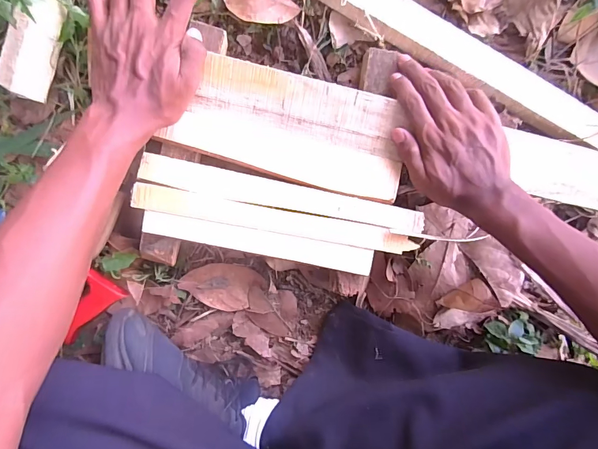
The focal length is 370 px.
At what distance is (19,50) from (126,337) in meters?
0.30

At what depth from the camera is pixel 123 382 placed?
1.228 feet

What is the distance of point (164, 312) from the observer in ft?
1.51

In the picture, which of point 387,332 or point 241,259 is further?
point 241,259

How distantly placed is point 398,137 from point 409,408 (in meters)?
0.26

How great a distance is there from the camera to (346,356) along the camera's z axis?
0.45 metres

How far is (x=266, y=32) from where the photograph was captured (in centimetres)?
41.6

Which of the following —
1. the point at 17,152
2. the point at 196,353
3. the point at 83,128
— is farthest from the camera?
the point at 196,353

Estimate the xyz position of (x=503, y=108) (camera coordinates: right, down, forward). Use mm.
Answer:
(231, -130, 417)

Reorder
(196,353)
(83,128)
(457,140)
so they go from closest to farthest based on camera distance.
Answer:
1. (83,128)
2. (457,140)
3. (196,353)

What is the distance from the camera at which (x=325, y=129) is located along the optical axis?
0.38 m

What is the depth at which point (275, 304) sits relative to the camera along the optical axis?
1.519 feet

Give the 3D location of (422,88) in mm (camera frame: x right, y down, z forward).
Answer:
(121, -133, 361)

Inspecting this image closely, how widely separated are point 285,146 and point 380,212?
12.3cm

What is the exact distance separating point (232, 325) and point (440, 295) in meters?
0.26

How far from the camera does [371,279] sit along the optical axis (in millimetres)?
455

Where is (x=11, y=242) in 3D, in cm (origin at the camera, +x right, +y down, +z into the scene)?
(-19.3, 1.2, 24.8)

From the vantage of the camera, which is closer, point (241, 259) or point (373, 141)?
point (373, 141)

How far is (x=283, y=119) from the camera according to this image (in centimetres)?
38.1

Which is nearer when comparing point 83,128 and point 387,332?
point 83,128

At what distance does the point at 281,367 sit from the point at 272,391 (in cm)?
3.9

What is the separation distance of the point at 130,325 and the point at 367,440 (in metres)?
0.27

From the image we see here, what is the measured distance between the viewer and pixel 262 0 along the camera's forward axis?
0.38 metres
